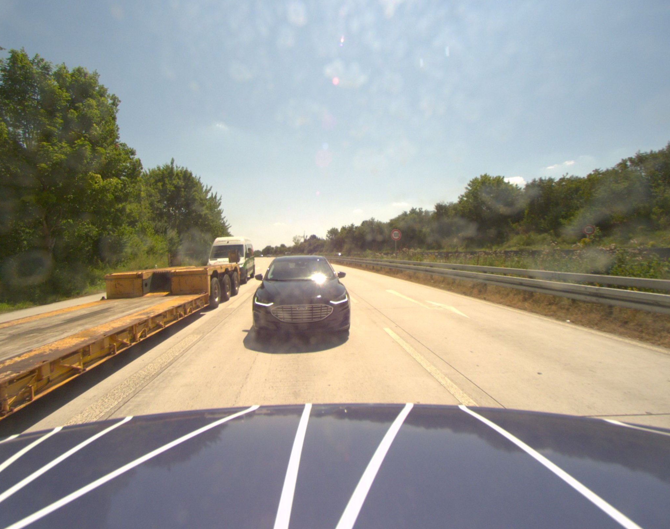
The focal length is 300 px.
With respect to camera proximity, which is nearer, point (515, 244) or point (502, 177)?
point (515, 244)

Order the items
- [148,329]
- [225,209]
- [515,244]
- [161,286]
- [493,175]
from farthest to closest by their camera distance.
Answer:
[225,209] > [493,175] > [515,244] > [161,286] > [148,329]

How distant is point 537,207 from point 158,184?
1573 inches

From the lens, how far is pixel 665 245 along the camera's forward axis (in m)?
18.9

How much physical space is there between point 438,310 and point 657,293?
3.91 metres

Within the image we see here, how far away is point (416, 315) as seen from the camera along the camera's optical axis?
7777 millimetres

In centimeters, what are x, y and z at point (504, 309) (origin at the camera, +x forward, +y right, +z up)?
(828, 435, -115)

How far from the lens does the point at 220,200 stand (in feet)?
137

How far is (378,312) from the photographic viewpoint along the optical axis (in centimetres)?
812

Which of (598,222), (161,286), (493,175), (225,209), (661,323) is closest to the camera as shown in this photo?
(661,323)

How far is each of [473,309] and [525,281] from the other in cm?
189

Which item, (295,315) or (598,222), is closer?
(295,315)

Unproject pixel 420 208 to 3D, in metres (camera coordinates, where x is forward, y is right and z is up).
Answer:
(61.10, 16.65, 11.17)

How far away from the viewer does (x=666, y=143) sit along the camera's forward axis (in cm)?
2181

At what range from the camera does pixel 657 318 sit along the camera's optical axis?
5335 millimetres

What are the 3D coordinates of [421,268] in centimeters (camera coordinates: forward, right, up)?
(1713, 472, -20)

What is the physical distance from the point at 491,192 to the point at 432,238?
11898mm

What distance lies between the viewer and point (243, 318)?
7581mm

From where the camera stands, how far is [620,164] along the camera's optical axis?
2391cm

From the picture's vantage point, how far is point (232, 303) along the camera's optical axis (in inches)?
395

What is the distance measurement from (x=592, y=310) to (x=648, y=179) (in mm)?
24714

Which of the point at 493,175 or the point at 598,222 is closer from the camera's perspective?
the point at 598,222

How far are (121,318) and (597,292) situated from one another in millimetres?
9972
